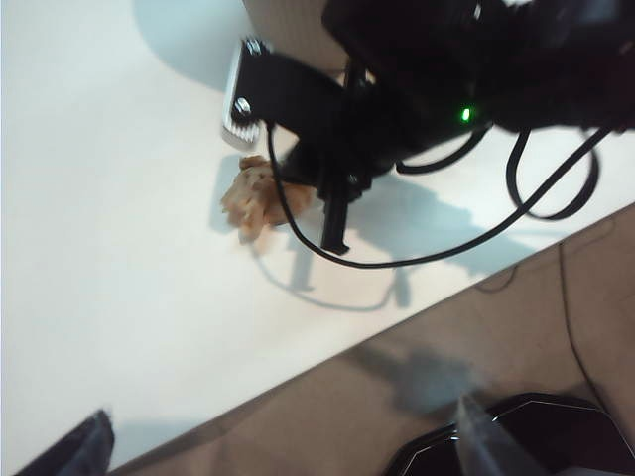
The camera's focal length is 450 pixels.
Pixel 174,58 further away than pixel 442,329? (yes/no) no
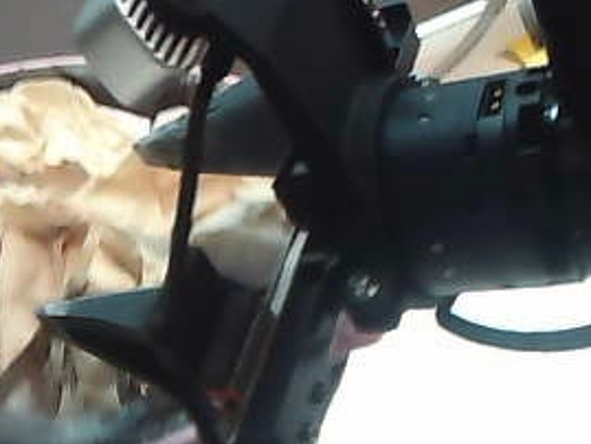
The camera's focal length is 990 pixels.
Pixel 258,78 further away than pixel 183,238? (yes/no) no
